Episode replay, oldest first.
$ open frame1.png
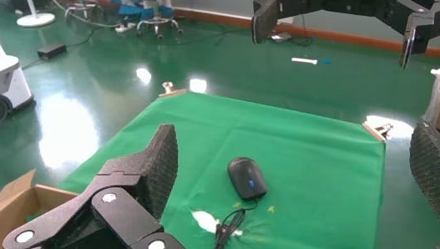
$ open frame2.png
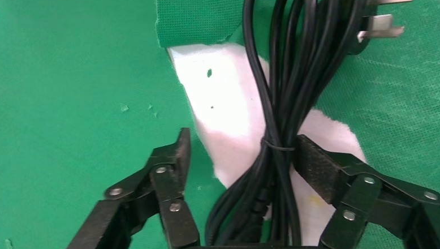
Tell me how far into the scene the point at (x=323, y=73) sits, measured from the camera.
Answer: It's roughly 0.4 ft from the lens.
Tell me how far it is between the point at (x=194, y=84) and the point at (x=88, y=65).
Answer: Straight line: 0.3 ft.
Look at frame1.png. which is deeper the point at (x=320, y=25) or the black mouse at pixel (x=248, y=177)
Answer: The point at (x=320, y=25), I'd say.
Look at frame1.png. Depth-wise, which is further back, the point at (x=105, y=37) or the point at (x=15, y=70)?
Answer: The point at (x=105, y=37), it's more distant.
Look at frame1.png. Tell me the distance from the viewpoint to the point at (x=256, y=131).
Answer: Roughly 2.8 ft.
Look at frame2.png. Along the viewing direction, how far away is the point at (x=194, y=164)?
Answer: The point at (x=194, y=164) sits about 0.6 ft away.
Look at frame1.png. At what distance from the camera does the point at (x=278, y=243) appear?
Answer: It's roughly 2.0 ft from the lens.
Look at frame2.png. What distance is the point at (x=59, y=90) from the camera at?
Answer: The point at (x=59, y=90) sits about 0.7 ft away.
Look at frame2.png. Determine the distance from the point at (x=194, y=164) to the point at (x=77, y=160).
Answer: Just about 0.4 ft.
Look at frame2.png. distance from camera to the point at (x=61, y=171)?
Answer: Roughly 0.8 ft.
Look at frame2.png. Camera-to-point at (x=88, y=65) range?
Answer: The camera is 0.7 ft from the point at (x=88, y=65).
